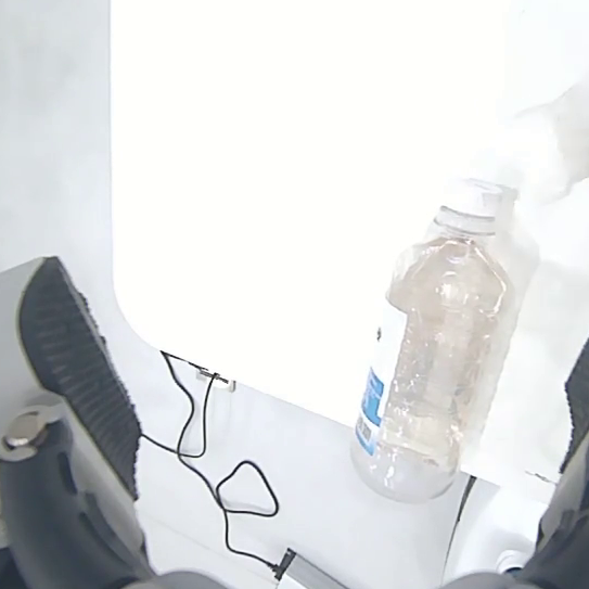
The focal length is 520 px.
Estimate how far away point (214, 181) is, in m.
0.355
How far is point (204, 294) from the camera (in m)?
0.387
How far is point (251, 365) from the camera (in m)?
0.390
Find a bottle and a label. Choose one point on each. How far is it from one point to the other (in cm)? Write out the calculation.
Bottle: pixel (426, 397), depth ≈ 29.0 cm
Label: pixel (393, 321), depth ≈ 27.1 cm
Offset across the image ≈ 4.9 cm
Depth offset = 29.0 - 27.1 = 1.9 cm
Distance = sqrt(offset across the image^2 + depth offset^2) = sqrt(4.9^2 + 1.9^2) = 5.3 cm
